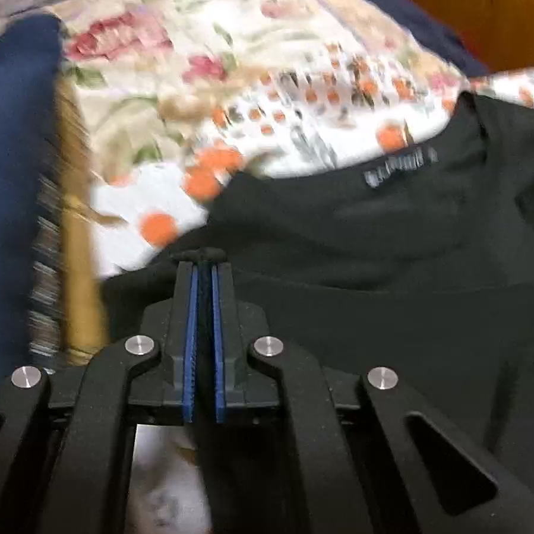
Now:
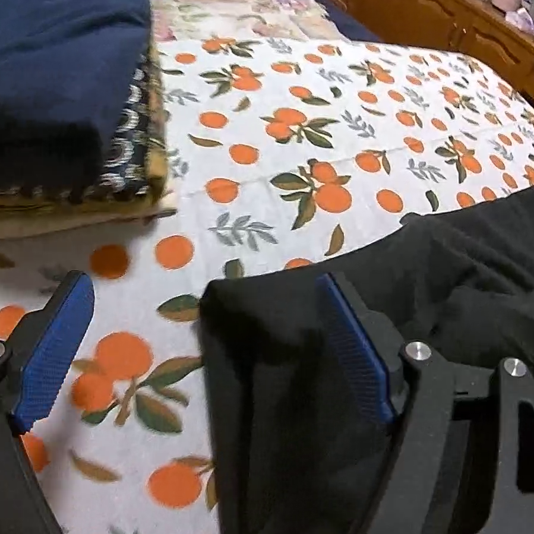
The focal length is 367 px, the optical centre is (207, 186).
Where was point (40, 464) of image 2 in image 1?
out of view
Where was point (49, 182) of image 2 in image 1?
out of view
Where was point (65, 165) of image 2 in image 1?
out of view
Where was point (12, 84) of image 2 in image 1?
out of view
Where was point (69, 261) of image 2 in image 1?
out of view
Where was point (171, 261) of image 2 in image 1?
out of view
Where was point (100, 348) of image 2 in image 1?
out of view
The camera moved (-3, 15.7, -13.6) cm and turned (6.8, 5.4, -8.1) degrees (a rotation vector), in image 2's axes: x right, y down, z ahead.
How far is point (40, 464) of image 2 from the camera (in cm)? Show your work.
Same point in image 1: out of view, so can't triangulate
Estimated depth: about 10.8 cm
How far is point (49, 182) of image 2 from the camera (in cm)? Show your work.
Same point in image 1: out of view, so can't triangulate
Estimated depth: about 14.4 cm
